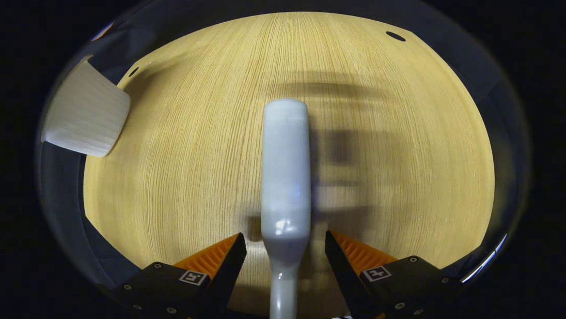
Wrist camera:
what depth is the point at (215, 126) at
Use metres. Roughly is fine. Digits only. 0.18
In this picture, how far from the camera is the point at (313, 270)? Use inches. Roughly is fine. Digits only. 5
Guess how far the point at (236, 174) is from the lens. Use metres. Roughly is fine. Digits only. 0.16
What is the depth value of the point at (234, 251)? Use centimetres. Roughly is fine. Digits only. 10
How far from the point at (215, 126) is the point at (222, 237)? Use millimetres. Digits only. 139
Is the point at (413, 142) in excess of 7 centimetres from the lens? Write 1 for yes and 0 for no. 1
